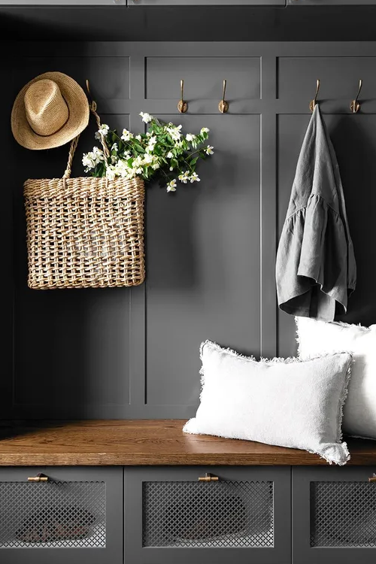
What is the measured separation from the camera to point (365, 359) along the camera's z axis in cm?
198

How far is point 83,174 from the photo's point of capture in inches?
87.0

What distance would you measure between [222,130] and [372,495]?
1.45 m

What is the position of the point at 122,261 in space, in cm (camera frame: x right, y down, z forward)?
(-24, -8, 203)

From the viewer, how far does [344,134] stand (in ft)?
7.22

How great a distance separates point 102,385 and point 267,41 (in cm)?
153

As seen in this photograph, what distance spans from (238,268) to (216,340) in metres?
0.30

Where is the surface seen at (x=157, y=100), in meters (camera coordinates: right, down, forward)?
(-0.12, -0.73, 2.18)

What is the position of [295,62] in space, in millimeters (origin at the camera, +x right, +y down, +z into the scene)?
(435, -887, 2178)

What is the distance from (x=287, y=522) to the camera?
1919 millimetres

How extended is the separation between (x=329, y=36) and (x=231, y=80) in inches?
16.3

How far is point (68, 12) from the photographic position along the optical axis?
74.4 inches

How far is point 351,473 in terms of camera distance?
6.24 ft

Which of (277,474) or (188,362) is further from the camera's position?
(188,362)

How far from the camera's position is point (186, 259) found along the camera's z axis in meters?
2.22

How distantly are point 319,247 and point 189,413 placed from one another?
2.78 ft

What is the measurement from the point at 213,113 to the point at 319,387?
1130mm

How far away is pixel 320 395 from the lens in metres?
1.86

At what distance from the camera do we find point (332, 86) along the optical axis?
218 centimetres
